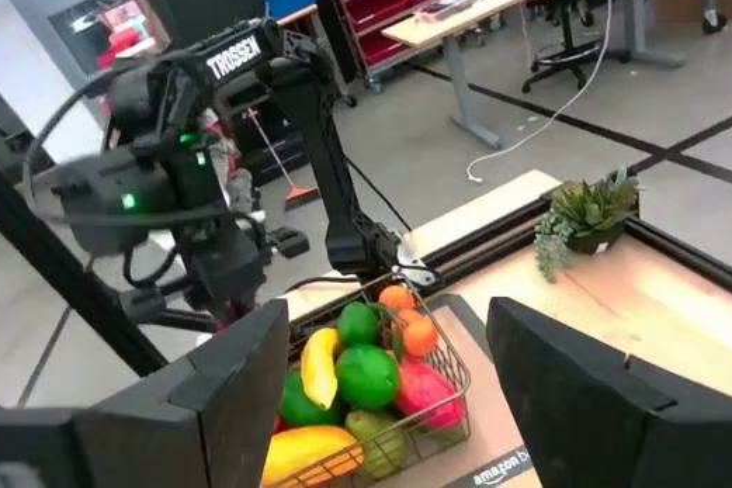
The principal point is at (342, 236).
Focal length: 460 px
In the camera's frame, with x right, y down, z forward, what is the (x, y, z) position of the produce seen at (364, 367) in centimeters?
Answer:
[2.3, 13.6, 47.5]
